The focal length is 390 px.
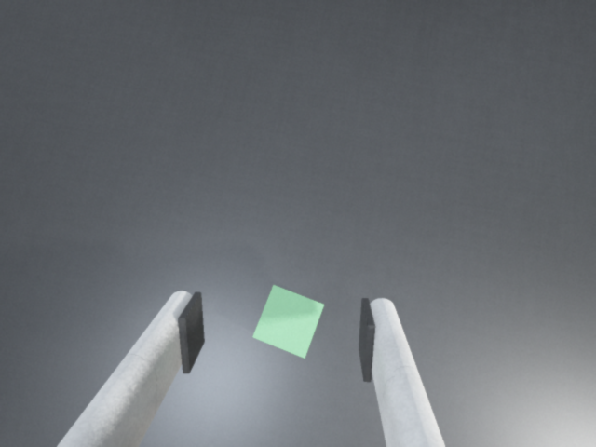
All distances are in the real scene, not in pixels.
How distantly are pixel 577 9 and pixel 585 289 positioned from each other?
5.64 inches

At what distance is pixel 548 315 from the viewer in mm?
164

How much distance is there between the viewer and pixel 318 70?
194 millimetres

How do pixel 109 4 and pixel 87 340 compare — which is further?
pixel 109 4

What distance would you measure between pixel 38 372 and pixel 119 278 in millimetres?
48

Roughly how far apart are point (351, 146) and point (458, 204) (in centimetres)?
5.5

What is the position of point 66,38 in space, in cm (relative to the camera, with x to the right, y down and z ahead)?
(-11.8, -9.4, 20.0)

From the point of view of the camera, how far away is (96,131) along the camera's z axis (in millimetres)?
187

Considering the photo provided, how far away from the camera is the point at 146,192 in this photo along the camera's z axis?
17.9 cm

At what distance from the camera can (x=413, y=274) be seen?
0.554 feet

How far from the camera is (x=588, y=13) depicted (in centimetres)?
20.1

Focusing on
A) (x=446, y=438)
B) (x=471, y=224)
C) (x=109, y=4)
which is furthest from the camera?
(x=109, y=4)

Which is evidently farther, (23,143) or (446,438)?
(23,143)

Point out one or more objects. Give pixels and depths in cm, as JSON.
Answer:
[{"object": "cube", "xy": [289, 321], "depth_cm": 14.5}]

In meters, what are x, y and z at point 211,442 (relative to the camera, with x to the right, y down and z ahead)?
(-0.034, 0.086, 0.154)

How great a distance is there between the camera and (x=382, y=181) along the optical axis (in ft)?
0.589

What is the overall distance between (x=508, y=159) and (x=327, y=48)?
0.102 meters

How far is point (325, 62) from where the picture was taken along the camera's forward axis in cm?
19.5
